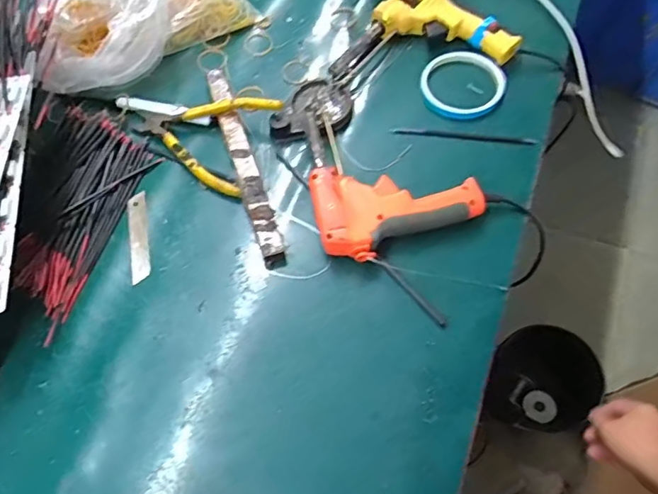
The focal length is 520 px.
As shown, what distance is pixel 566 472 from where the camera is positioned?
104.2 centimetres

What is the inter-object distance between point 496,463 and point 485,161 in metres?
0.797

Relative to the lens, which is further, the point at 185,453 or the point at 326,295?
the point at 326,295

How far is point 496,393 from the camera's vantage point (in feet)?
3.510

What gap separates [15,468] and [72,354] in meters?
0.099

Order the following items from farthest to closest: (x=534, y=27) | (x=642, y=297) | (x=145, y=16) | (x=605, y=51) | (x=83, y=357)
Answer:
1. (x=605, y=51)
2. (x=642, y=297)
3. (x=534, y=27)
4. (x=145, y=16)
5. (x=83, y=357)

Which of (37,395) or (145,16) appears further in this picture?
(145,16)

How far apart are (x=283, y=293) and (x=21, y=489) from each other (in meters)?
0.264

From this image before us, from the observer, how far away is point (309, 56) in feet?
1.918

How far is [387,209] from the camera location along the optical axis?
468 mm

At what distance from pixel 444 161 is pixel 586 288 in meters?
0.973

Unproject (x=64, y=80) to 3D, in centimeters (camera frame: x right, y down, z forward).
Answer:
(-26.9, -16.9, 52.6)

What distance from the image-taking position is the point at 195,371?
0.436 meters

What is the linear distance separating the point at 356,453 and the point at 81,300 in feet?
0.919

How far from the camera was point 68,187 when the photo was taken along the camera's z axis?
506 millimetres

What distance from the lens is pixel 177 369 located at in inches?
17.18

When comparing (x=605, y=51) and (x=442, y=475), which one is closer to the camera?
(x=442, y=475)

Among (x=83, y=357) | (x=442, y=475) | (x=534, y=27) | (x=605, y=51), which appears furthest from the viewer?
(x=605, y=51)

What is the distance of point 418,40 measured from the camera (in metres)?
0.575

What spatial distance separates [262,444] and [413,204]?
0.797 ft

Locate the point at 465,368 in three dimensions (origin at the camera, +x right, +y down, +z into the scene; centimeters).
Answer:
(11.5, 10.2, 43.6)

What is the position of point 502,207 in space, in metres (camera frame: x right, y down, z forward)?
(0.161, -0.036, 0.495)

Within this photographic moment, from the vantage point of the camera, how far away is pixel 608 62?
1469 mm
